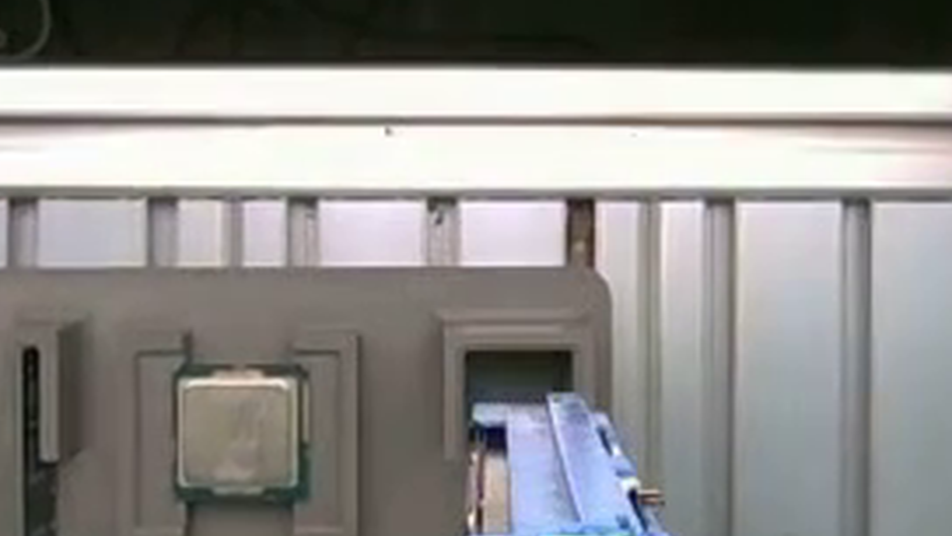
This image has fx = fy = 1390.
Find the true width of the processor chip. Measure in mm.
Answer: 34
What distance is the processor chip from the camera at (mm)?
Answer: 376
